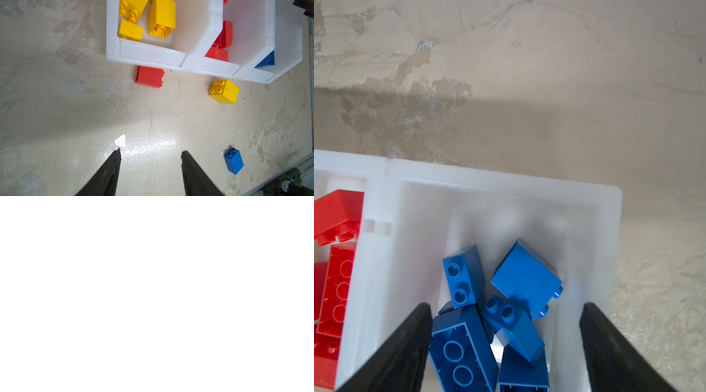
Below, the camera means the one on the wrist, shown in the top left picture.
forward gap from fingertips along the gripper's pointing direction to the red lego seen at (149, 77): 3.8 in
